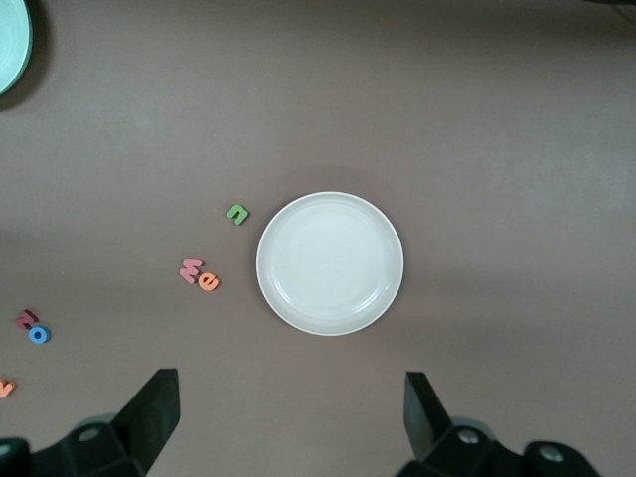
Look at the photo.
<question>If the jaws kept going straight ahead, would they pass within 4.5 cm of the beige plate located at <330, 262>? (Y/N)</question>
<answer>Y.</answer>
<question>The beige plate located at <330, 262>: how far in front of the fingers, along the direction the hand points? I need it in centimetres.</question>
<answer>37.4</answer>
